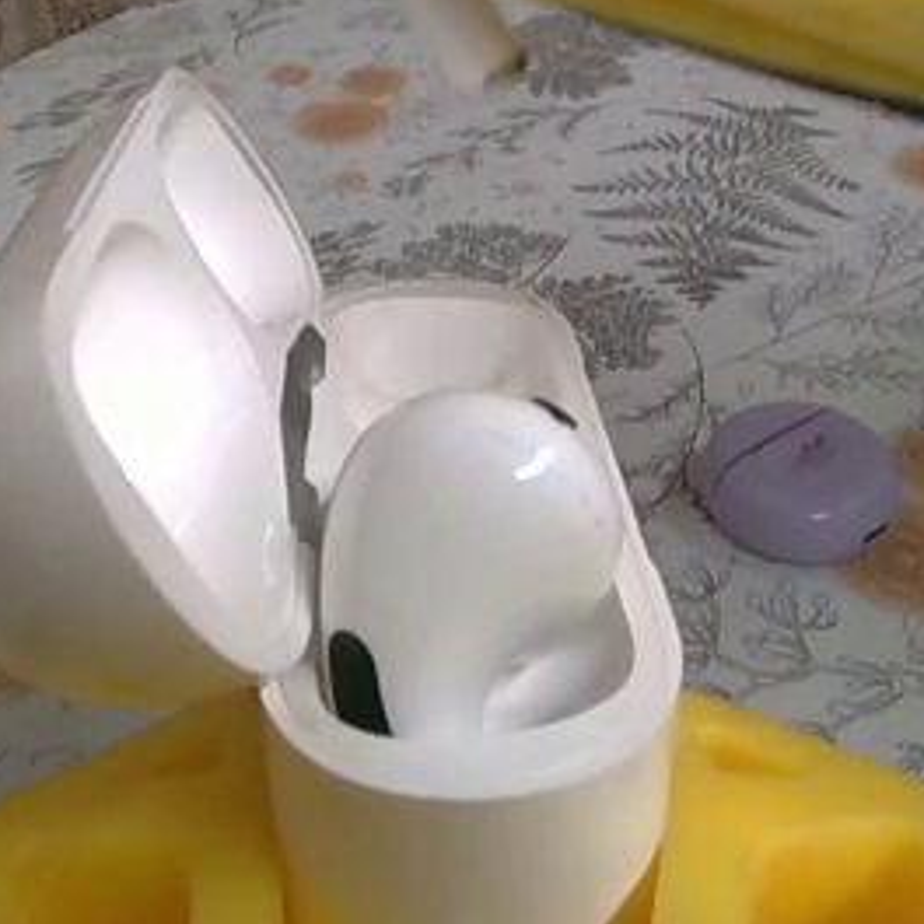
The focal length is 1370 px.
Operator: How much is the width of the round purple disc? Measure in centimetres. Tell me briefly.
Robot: Somewhere near 4.9 centimeters.
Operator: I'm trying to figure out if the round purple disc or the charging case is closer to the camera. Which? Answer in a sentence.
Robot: The charging case is closest.
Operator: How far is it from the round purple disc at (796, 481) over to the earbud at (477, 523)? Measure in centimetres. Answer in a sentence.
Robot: It's about 28.8 centimeters.
